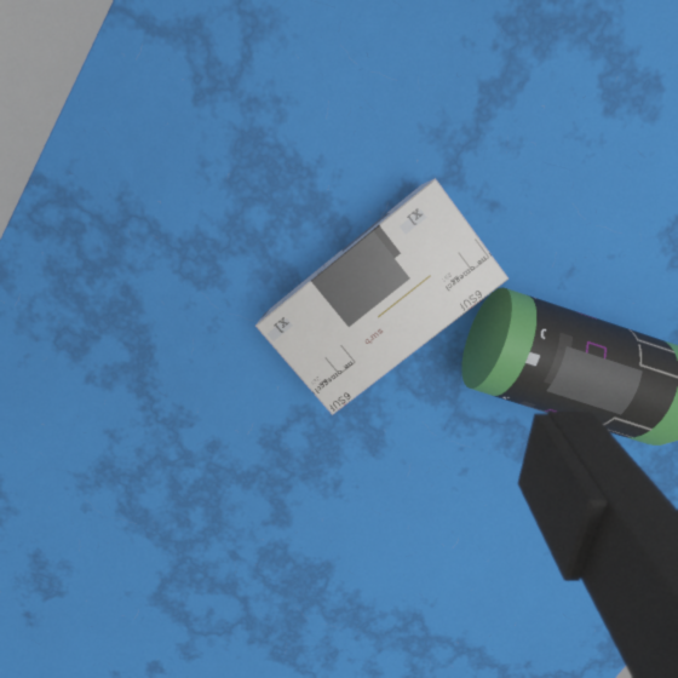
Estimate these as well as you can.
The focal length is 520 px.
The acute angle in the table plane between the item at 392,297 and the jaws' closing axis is 40°.
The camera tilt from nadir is 12°.
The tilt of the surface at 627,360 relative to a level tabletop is 30°.
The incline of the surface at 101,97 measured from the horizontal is 0°.
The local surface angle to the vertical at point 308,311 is 90°.
